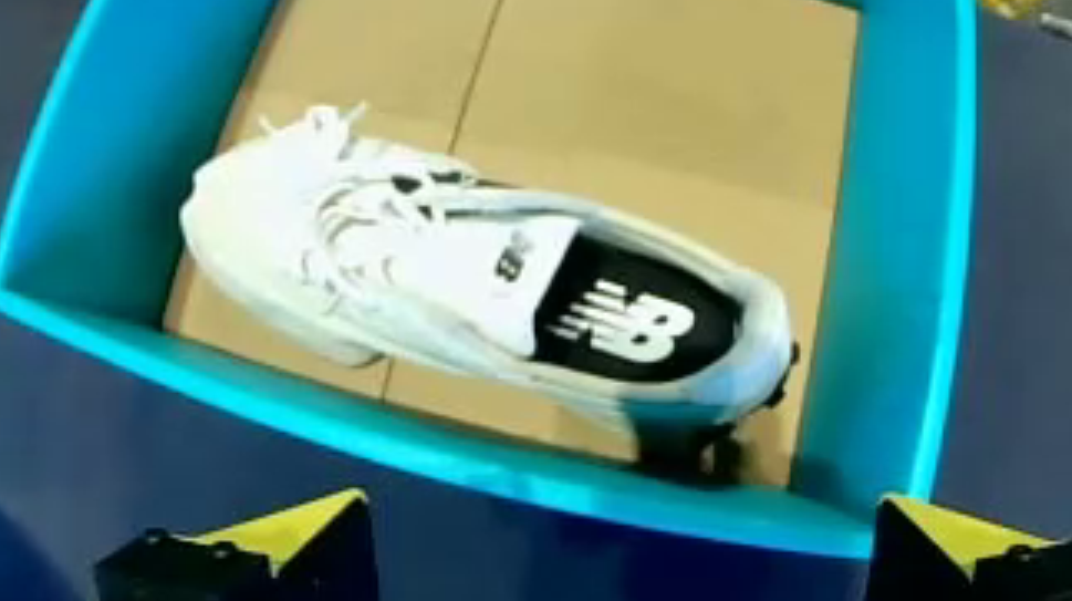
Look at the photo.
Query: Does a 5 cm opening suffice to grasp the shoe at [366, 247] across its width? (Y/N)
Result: N
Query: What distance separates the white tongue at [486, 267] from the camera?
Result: About 24.3 cm
